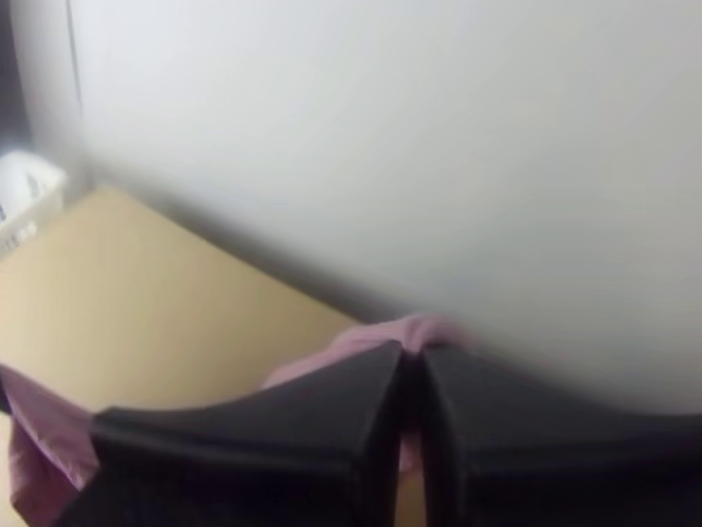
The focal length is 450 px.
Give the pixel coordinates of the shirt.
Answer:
(420,328)

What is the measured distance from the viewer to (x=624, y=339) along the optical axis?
19.79 inches

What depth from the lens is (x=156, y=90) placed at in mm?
726

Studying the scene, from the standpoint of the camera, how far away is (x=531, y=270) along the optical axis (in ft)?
1.713

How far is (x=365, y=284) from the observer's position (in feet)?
2.273

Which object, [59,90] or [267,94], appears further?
[59,90]

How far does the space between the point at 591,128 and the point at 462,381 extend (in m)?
0.421

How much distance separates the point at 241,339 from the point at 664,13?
1.895 feet

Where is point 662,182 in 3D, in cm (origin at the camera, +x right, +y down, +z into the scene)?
(31.7, -8.0, 37.5)

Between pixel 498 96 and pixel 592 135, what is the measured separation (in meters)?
0.107

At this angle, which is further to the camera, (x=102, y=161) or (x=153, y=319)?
(x=102, y=161)

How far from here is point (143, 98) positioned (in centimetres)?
76.1

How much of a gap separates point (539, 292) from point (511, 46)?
1.000 feet

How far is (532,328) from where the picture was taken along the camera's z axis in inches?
22.49

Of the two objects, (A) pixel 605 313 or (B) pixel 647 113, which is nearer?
(B) pixel 647 113

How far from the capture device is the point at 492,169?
1.561ft

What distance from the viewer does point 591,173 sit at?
41.5cm

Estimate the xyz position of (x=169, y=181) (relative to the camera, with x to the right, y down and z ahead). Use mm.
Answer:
(-369, -158, 842)
